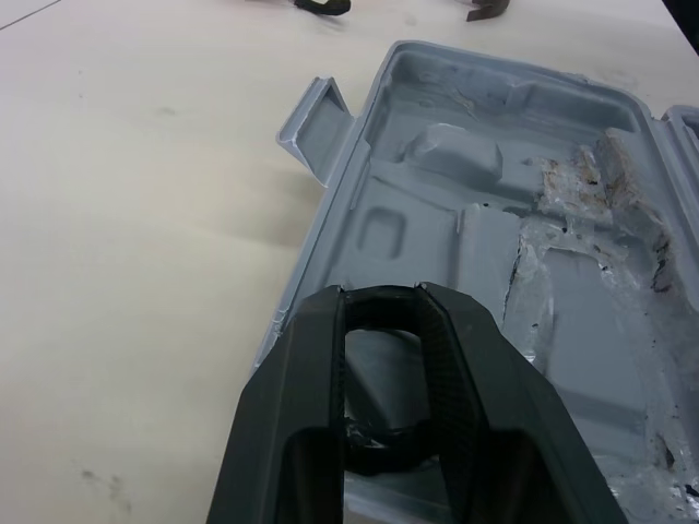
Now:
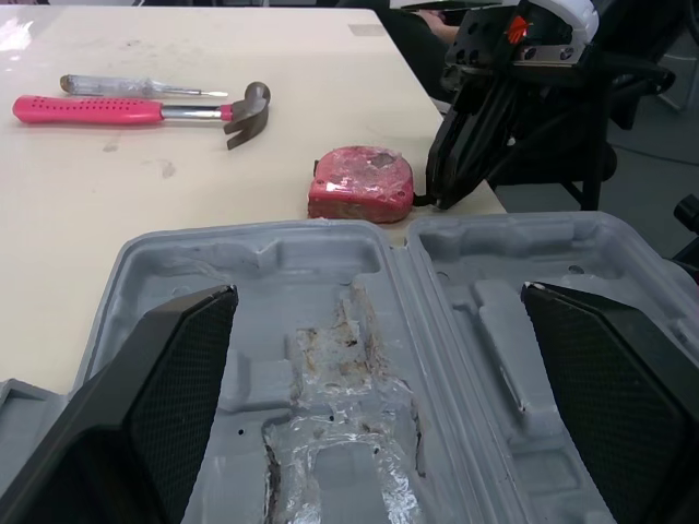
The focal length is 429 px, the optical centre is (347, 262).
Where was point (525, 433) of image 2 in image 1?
out of view
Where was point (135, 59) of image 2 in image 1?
out of view
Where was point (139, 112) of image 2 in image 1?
out of view
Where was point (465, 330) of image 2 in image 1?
out of view
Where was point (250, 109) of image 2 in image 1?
out of view
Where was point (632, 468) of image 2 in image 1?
on the gripper
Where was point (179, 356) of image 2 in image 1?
on the gripper
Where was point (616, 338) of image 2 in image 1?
on the gripper
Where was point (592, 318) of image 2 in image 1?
on the gripper
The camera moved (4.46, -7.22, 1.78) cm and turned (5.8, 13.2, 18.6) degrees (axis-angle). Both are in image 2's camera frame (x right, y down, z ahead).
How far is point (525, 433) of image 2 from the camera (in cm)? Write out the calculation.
Match in image 1: out of view, so can't triangulate
Depth by eye ~ 14.3 cm
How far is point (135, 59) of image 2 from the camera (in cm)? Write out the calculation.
Match in image 1: out of view, so can't triangulate
Depth by eye ~ 40.0 cm
